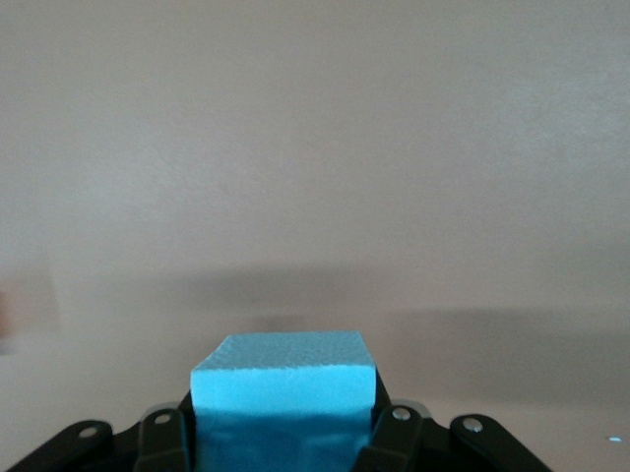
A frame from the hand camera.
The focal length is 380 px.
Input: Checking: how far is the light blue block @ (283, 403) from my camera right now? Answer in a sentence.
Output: The estimated depth of the light blue block @ (283, 403) from the camera is 11.4 cm.
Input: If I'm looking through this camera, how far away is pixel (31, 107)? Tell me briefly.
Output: In camera coordinates, pixel (31, 107) has a depth of 35.0 cm.
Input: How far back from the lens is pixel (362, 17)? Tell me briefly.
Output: By my estimate, pixel (362, 17) is 26.7 cm from the camera.
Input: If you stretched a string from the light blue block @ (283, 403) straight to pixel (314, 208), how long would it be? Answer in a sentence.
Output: The distance from the light blue block @ (283, 403) to pixel (314, 208) is 18.7 cm.
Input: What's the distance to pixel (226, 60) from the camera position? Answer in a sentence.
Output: From where the picture was taken, pixel (226, 60) is about 29.6 cm away.
